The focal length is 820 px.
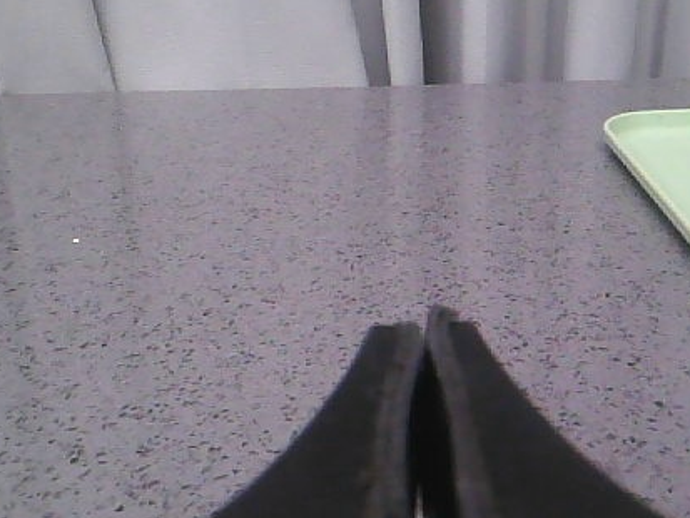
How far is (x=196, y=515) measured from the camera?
23.0 cm

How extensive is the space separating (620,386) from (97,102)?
480mm

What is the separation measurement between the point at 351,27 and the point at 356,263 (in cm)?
32.3

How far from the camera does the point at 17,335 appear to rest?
32.3cm

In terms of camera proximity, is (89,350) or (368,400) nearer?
(368,400)

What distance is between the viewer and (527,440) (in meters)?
0.08

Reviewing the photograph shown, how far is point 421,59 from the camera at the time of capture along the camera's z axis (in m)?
0.64

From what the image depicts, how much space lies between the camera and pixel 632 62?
0.64m

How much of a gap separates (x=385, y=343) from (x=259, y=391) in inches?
6.81

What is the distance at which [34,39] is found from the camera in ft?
2.07

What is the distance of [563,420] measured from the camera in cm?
25.2

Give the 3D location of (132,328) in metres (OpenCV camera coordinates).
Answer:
(-0.079, 0.025, 0.321)

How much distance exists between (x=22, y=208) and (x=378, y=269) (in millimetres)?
201

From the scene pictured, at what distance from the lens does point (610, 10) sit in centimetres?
60.6

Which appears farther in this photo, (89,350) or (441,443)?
(89,350)

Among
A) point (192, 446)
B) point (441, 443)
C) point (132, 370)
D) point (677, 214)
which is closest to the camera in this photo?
point (441, 443)

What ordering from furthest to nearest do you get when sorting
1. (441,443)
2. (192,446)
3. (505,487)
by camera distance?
1. (192,446)
2. (441,443)
3. (505,487)

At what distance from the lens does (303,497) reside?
76 millimetres

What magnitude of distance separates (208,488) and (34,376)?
3.62 inches

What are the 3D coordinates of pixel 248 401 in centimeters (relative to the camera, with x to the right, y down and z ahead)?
(-3.1, 4.5, 27.3)

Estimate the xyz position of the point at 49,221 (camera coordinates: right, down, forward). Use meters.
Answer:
(-0.144, -0.019, 0.420)

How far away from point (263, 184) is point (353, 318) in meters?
0.16

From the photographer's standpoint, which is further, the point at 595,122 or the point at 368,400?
the point at 595,122
